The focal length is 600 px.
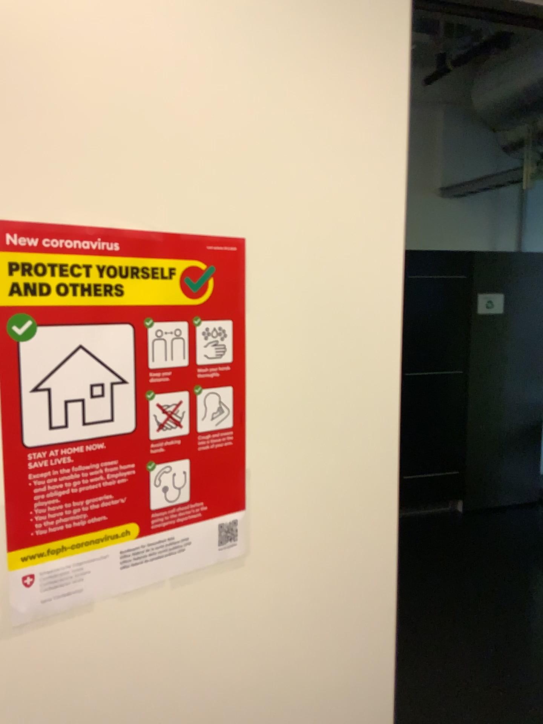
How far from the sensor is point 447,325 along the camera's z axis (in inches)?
165

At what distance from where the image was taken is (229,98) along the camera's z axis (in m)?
0.73

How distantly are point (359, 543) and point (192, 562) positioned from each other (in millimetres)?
295

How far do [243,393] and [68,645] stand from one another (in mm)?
351

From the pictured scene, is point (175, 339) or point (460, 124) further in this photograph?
point (460, 124)

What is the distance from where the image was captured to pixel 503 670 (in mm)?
2498

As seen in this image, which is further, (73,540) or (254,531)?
(254,531)

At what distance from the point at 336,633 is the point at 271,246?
0.60 meters

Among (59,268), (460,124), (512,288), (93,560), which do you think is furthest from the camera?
(460,124)

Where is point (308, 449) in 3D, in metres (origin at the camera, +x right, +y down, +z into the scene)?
(0.05, 0.14, 0.86)

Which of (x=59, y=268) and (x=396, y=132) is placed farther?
(x=396, y=132)

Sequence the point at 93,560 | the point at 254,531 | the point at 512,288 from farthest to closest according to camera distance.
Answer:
the point at 512,288 > the point at 254,531 > the point at 93,560

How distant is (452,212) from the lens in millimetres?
4770

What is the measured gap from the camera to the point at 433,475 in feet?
14.0

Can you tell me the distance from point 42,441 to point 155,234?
26 centimetres

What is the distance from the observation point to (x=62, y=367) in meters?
0.64

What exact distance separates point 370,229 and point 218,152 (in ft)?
0.91

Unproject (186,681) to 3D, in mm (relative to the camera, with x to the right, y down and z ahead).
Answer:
(-107, 419, 764)

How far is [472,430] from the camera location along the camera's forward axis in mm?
4375

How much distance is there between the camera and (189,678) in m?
0.77

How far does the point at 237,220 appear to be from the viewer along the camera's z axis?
75 centimetres

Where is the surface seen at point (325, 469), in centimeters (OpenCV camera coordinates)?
(8, 17, 88)

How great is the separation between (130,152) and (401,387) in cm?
375
